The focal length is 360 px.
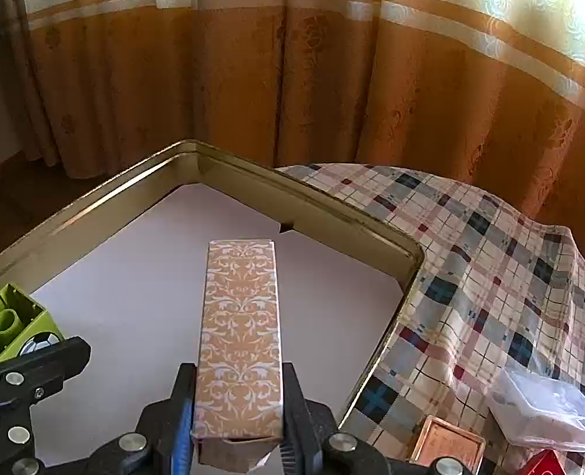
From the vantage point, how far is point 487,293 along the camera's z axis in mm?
260

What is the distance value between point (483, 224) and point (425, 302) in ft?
0.421

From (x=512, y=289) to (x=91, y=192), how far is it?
335mm

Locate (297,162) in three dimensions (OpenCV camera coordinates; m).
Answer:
(0.014, -0.164, 0.772)

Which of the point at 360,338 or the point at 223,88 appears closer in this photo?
the point at 360,338

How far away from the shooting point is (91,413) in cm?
14.4

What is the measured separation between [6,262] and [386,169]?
342mm

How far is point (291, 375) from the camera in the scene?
10.4 centimetres

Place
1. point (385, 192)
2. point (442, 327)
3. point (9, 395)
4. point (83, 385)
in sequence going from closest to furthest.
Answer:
point (9, 395) → point (83, 385) → point (442, 327) → point (385, 192)

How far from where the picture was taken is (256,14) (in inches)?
21.66

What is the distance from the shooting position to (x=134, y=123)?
36.32 inches

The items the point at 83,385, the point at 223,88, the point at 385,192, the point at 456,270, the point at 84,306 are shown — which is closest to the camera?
the point at 83,385

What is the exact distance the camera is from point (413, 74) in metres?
0.546

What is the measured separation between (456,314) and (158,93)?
33.25 inches

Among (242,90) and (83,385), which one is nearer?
(83,385)

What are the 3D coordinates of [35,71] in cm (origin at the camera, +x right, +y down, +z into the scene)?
(-90.3, -66.3, 96.9)

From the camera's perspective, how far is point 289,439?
0.079 m

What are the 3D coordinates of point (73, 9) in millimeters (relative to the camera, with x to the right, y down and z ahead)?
(-601, -717, 759)

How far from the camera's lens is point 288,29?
1.928 feet

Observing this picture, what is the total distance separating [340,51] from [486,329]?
52.1 centimetres

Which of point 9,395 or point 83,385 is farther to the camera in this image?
point 83,385

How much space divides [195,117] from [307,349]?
27.29 inches

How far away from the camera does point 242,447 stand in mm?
86
